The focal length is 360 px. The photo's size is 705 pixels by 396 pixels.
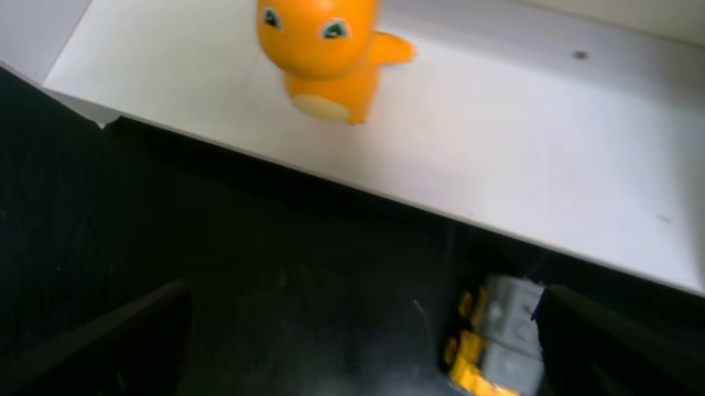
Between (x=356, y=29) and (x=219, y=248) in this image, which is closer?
(x=356, y=29)

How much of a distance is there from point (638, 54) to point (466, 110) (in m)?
0.143

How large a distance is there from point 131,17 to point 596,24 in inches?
15.15

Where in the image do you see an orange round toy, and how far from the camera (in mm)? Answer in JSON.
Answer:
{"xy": [325, 50], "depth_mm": 179}

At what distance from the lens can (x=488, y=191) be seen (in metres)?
0.256

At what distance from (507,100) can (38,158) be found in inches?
18.20

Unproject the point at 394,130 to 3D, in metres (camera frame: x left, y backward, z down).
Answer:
(-0.038, -0.270, -0.052)

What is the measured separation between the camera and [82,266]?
343mm

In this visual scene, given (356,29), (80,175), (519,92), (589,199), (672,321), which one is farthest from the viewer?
(80,175)

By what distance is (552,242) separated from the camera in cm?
24.7

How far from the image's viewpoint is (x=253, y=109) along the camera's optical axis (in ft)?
0.914

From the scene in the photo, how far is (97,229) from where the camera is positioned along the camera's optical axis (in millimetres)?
353

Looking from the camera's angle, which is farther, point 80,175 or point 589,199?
point 80,175

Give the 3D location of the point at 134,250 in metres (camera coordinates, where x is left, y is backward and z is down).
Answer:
(0.205, -0.346, 0.050)

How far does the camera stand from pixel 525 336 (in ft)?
0.829

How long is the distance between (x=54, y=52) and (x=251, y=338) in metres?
0.294

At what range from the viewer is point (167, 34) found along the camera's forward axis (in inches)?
11.73

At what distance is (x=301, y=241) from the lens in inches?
13.57
